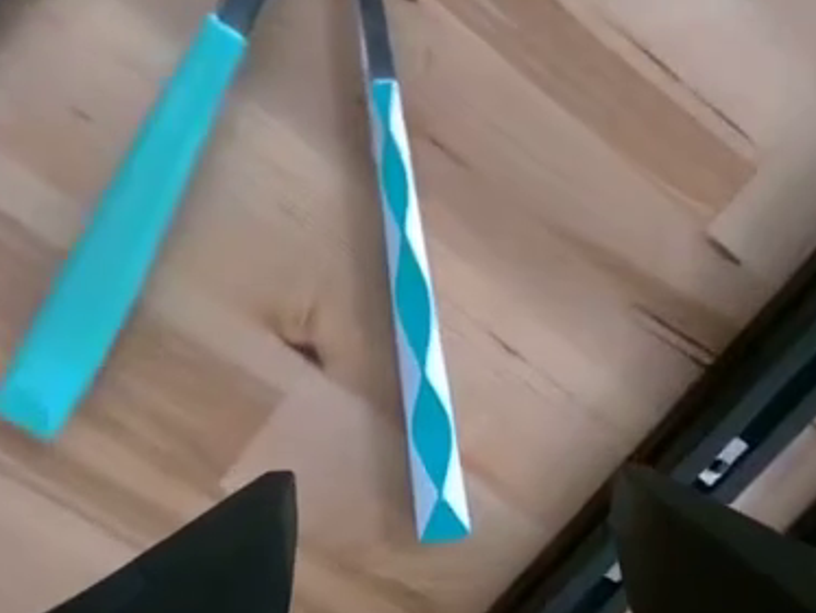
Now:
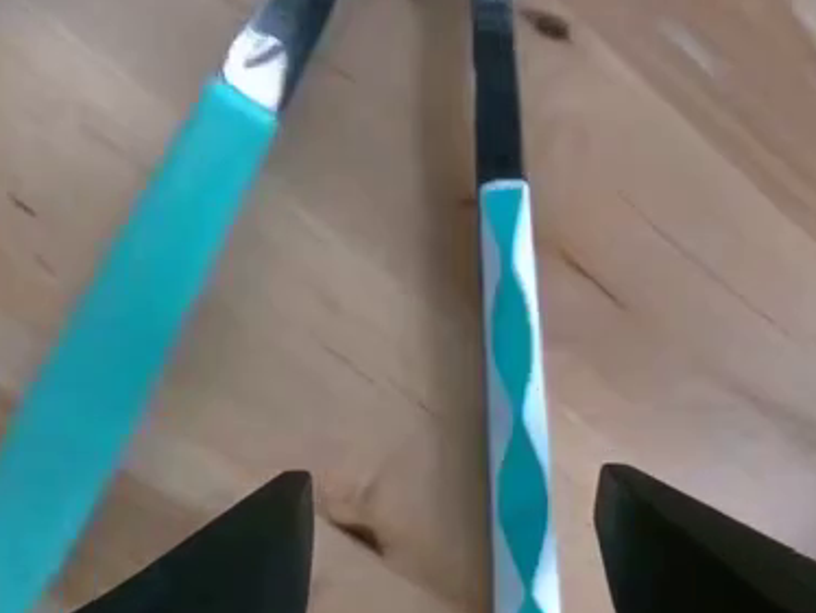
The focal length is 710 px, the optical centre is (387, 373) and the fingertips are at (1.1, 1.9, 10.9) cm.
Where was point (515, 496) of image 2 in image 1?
[408, 302]
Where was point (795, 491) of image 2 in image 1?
[602, 303]
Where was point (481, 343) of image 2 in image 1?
[376, 192]
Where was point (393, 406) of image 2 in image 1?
[324, 245]
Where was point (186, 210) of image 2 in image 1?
[186, 109]
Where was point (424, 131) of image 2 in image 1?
[333, 58]
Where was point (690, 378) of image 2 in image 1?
[518, 218]
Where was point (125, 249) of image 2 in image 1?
[145, 141]
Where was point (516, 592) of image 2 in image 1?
[415, 375]
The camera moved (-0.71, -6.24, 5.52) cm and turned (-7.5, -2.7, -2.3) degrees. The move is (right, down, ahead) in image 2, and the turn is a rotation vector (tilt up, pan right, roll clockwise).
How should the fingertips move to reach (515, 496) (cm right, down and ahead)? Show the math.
Same point in image 1: (408, 302)
Lens distortion: small
With the camera's turn undone = (408, 302) rotated by (7.5, 2.7, 2.3) degrees = (447, 208)
Parallax in y = 208 - 496 = -288 px
Pixels from centre = 208 - 373 = -165 px
Depth = (focal length * move down - pixels from centre * move ahead) / parallax = (710 * (-6.24) - (-165) * 5.52) / (-288) = (-4430.4 - (-910.8)) / (-288) = -3519.6 / (-288) = 12.2 cm
Right of the camera = (x - centre x) * depth / focal length = (515 - 387) * 12.2 / 710 = 2.2 cm
Down from the camera = (y - centre y) * depth / focal length = (496 - 373) * 12.2 / 710 = 2.1 cm
From the fingertips = (right, down, depth) - fingertips = (2.2, 2.1, 12.2) - (1.1, 1.9, 10.9) = (1.1, 0.2, 1.3) cm
Is that point where the fingertips would close? maybe
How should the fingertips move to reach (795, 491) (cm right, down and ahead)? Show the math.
Same point in image 1: (602, 303)
Lens distortion: small
With the camera's turn undone = (602, 303) rotated by (7.5, 2.7, 2.3) degrees = (649, 215)
Parallax in y = 215 - 491 = -276 px
Pixels from centre = 215 - 373 = -158 px
Depth = (focal length * move down - pixels from centre * move ahead) / parallax = (710 * (-6.24) - (-158) * 5.52) / (-276) = (-4430.4 - (-872.16)) / (-276) = -3558.24 / (-276) = 12.9 cm
Right of the camera = (x - centre x) * depth / focal length = (795 - 387) * 12.9 / 710 = 7.4 cm
Down from the camera = (y - centre y) * depth / focal length = (491 - 373) * 12.9 / 710 = 2.1 cm
From the fingertips = (right, down, depth) - fingertips = (7.4, 2.1, 12.9) - (1.1, 1.9, 10.9) = (6.3, 0.2, 2.0) cm
Is that point where the fingertips would close? no
